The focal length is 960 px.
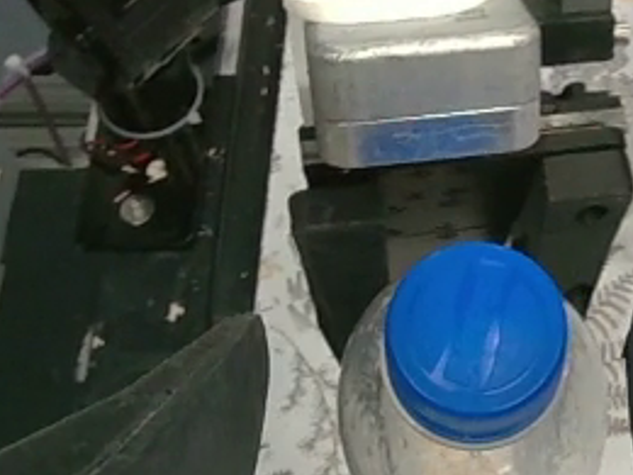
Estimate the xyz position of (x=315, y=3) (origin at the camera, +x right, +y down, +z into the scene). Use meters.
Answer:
(0.000, -0.042, 0.174)

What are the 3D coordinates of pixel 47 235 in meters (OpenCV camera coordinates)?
(-0.156, -0.002, 0.591)

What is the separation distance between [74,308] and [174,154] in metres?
0.106

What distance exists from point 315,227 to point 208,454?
4.14 inches

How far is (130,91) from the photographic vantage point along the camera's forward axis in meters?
0.557

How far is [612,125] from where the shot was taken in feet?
0.720

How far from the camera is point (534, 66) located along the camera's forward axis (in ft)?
0.550

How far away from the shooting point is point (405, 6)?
170 millimetres

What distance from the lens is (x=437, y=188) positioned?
234 millimetres

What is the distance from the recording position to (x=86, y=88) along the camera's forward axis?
20.90 inches

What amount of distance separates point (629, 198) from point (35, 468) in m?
0.164

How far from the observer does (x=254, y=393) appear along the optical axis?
5.77 inches

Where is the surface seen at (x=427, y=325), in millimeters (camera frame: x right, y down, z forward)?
(18, 14, 151)

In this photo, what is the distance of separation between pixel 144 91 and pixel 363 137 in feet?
1.347

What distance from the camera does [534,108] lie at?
0.172 m

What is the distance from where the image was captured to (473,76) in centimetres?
16.7

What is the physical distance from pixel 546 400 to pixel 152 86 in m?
0.446

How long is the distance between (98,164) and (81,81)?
7.9cm
